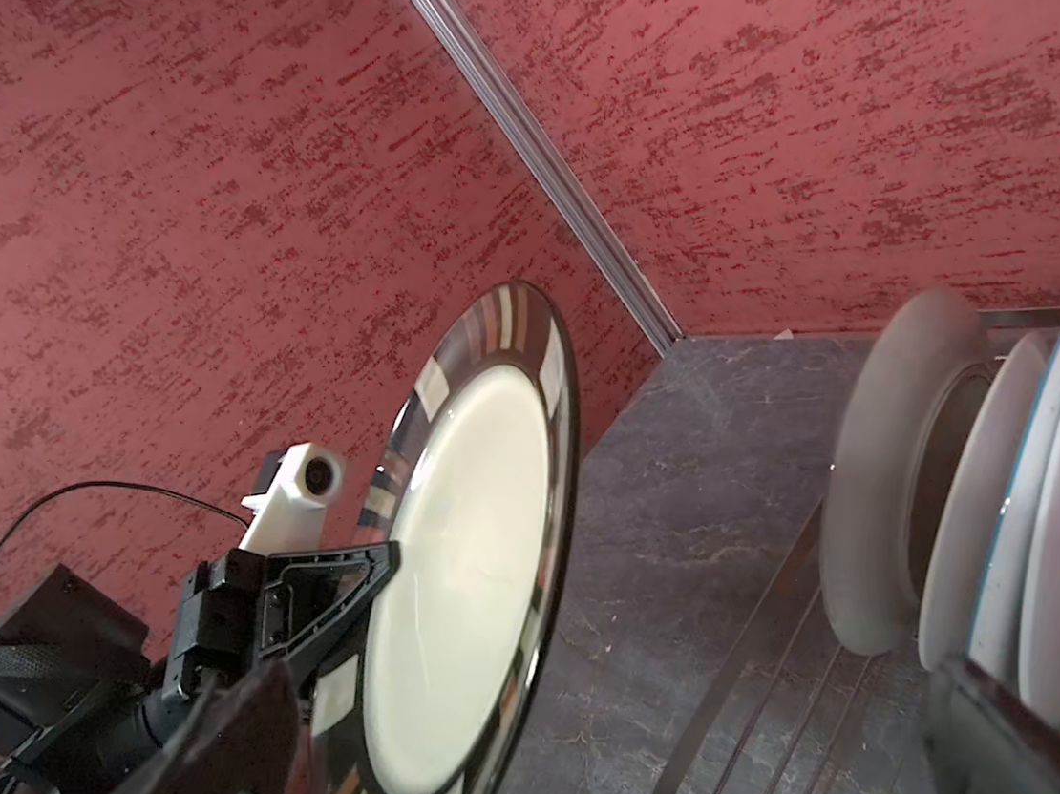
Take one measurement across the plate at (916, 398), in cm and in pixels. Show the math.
Physical span: about 18.7 cm
Opposite edges: (842, 642), (951, 289)
Span in the image = sqrt((951 - 842)^2 + (642 - 289)^2) = 369 px
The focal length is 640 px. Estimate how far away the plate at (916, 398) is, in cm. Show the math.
Depth = focal length * physical span / span in the image = 640 * 18.7 / 369 = 32.4 cm
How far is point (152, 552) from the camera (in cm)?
66.2
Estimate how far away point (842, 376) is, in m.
0.670
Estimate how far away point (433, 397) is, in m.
0.341
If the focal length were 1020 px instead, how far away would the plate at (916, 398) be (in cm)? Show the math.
Depth = focal length * physical span / span in the image = 1020 * 18.7 / 369 = 51.7 cm
